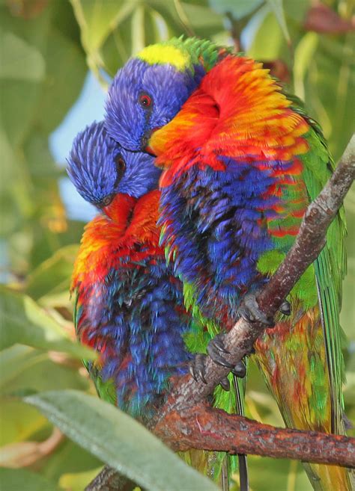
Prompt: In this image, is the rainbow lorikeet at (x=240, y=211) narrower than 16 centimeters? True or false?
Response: True.

